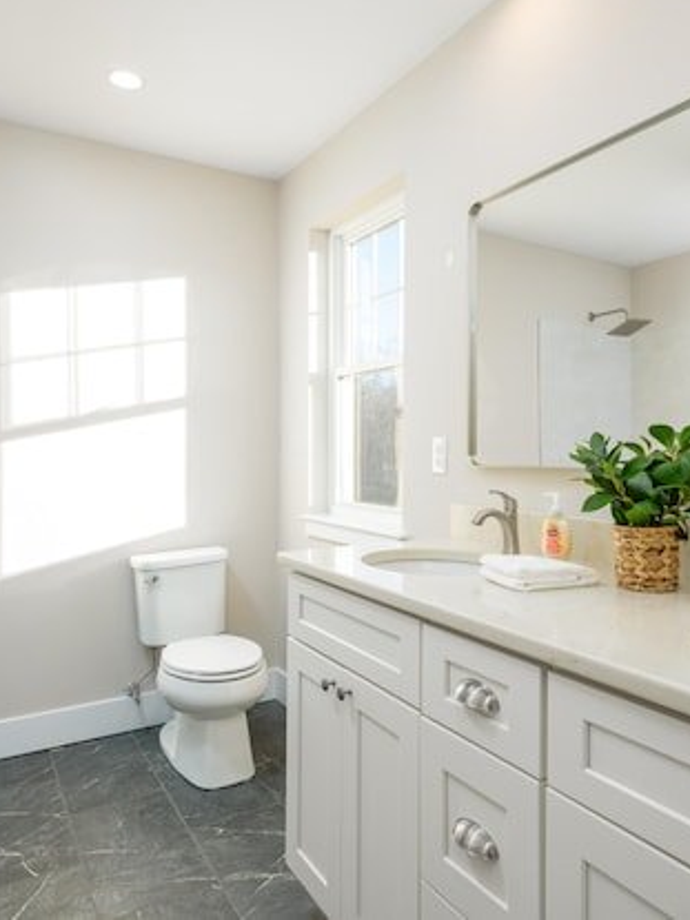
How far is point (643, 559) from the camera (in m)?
1.347
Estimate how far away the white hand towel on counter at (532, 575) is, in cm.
141.7
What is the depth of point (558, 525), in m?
1.651
